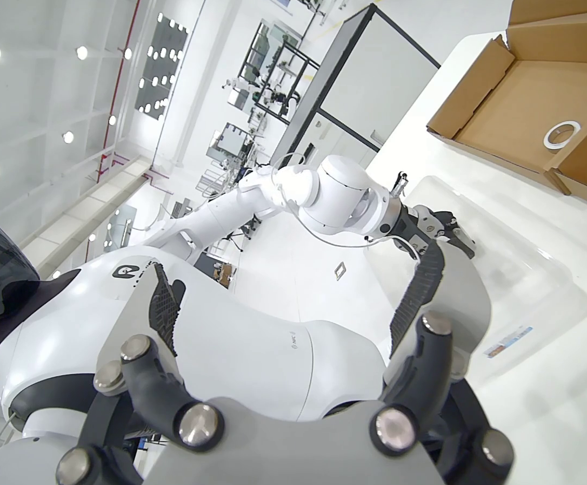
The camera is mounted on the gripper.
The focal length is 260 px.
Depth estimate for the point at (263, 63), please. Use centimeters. I'd say 449.2 centimeters.
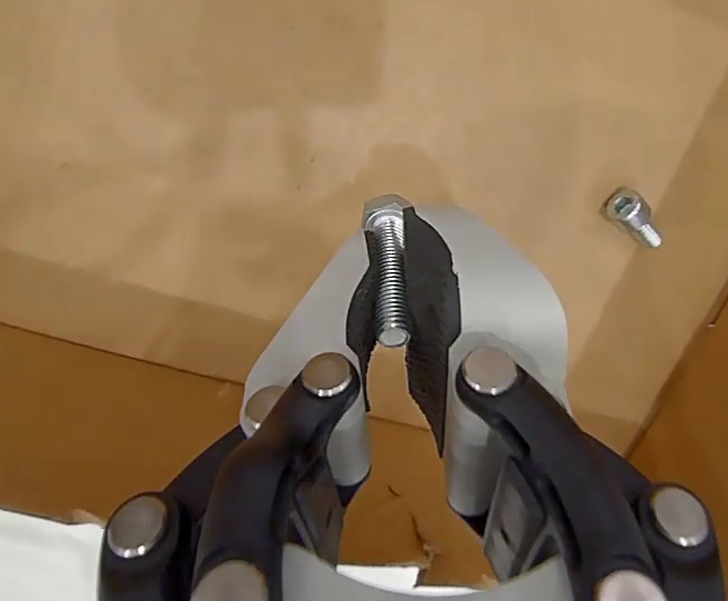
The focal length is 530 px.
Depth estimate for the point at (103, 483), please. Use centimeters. I'd say 14.1 centimeters.
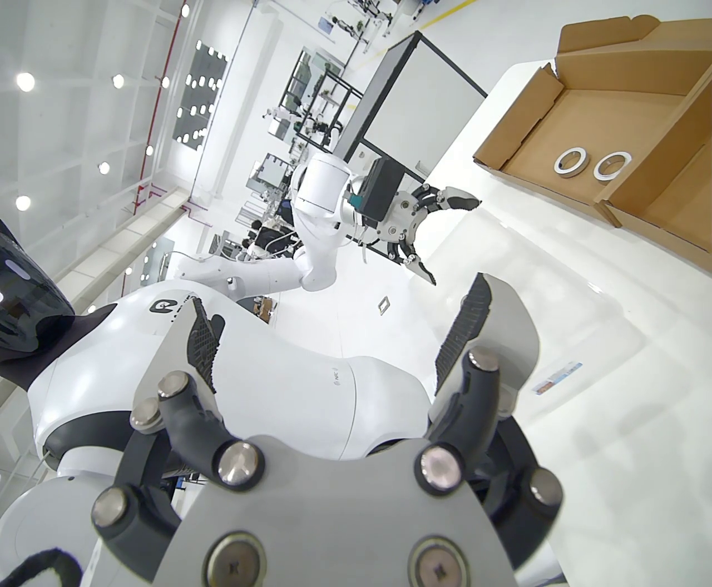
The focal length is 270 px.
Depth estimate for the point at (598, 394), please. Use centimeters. I'd say 28.9 centimeters.
